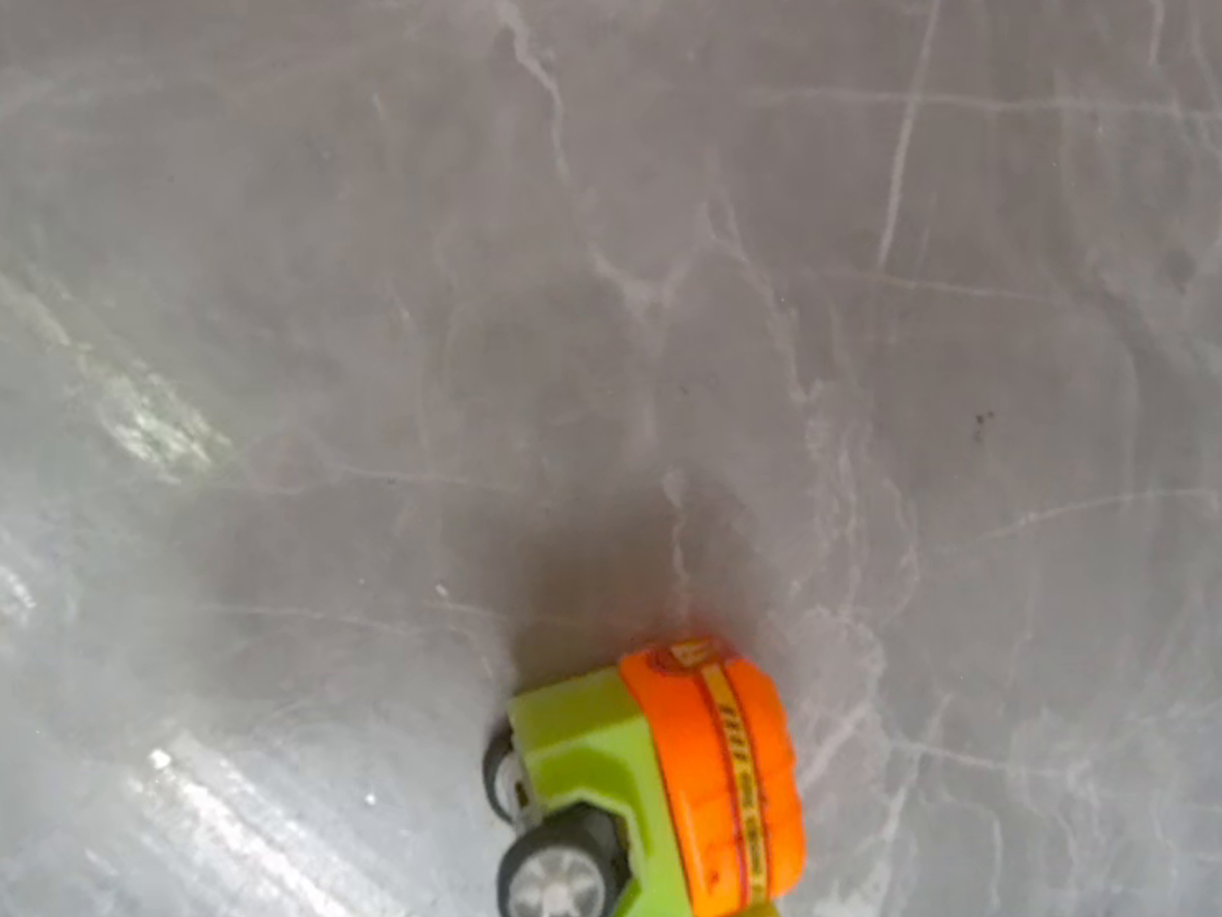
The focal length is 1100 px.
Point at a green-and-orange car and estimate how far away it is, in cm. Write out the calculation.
Pixel: (641, 791)
Opposite edges: (503, 915), (801, 874)
Apparent size = sqrt((801 - 503)^2 + (915 - 874)^2) = 301 px
Actual size: about 3.6 cm
Distance from the camera = focal length * actual size / apparent size = 1100 * 3.6 / 301 = 13.2 cm
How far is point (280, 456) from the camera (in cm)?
13.6
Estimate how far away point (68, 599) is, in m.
0.14
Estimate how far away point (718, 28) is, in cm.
13.1
